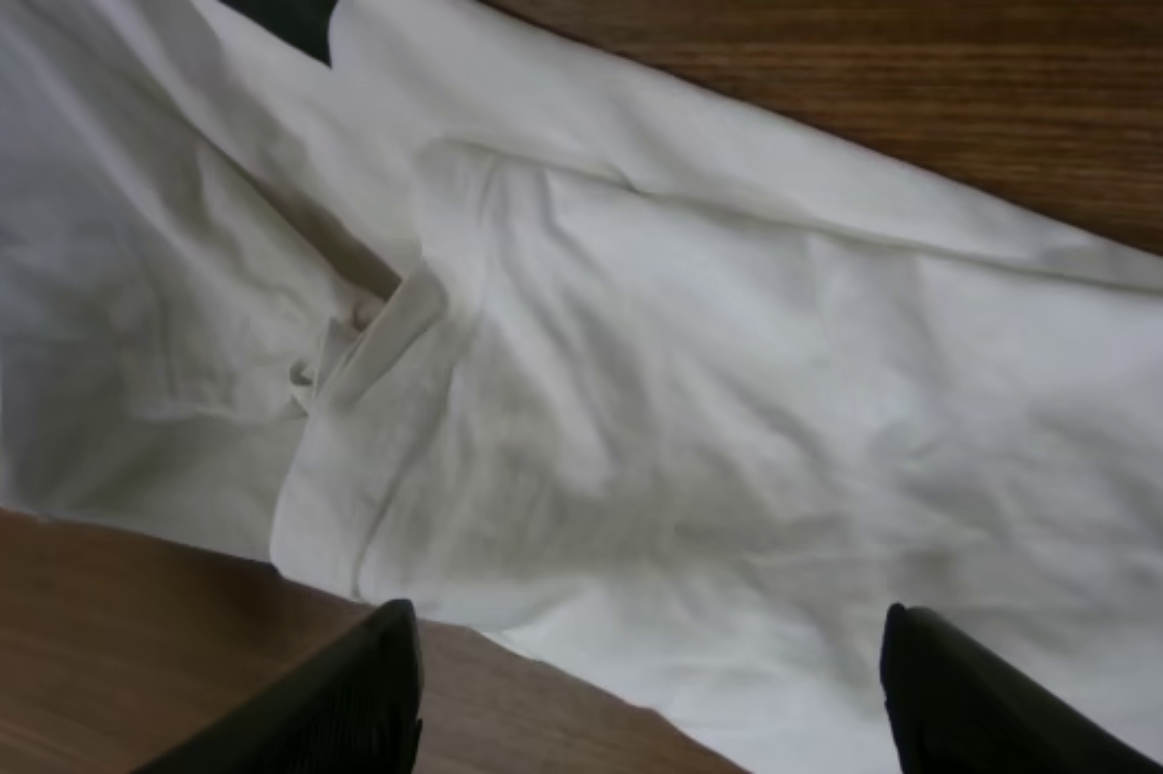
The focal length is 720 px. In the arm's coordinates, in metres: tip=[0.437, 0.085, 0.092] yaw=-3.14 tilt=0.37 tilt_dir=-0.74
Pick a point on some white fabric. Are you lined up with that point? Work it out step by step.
White fabric: pixel (750, 390)
Where the gripper would land: (775, 440)
Offset right in the picture ~ -0.007 m
Offset up in the picture ~ 0.013 m
Picture right, in the arm's axes = (cos(yaw), sin(yaw)) = (cos(-3.14), sin(-3.14)) = (-1.000, -0.002)
Picture up, in the arm's axes = (-sin(yaw), cos(yaw)) = (0.002, -1.000)
Move = offset right * picture right + offset up * picture up = -0.007 * (-1.000, -0.002) + 0.013 * (0.002, -1.000) = (0.007, -0.013) m
Target = tip + move = (0.437, 0.085) + (0.007, -0.013) = (0.444, 0.072) m
Length of the move = sqrt(0.007**2 + (-0.013)**2) = 0.015 m
Lined up (within 0.02 m)? 0.015 < 0.02, so yes
